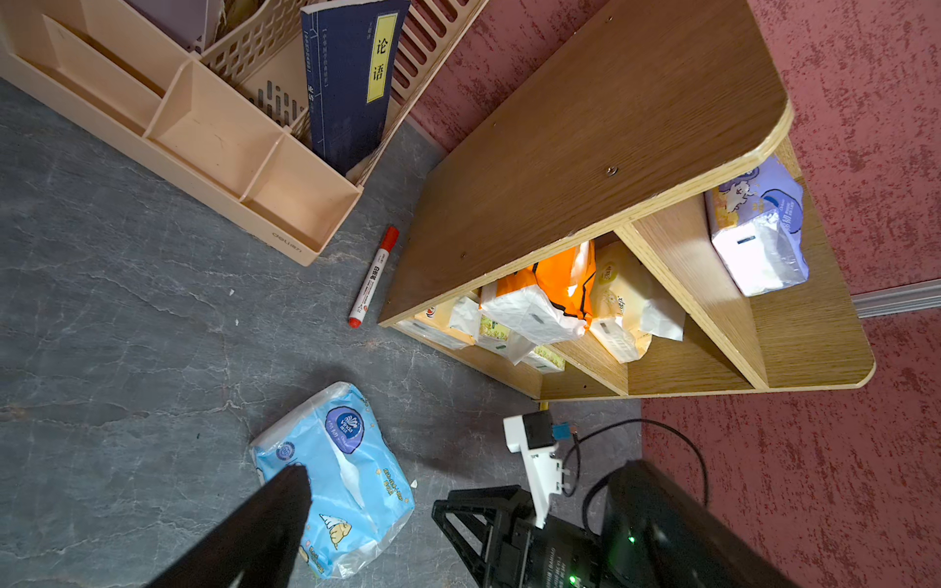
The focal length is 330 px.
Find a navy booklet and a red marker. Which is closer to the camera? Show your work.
Navy booklet: at (351, 29), depth ~ 31.5 cm
Red marker: at (367, 290), depth ~ 41.3 cm
Compare the depths: 31.5 < 41.3
Answer: navy booklet
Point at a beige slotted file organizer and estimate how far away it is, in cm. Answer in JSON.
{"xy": [207, 117], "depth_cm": 31.9}
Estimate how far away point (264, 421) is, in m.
0.325
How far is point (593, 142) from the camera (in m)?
0.243
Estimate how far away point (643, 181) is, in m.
0.191
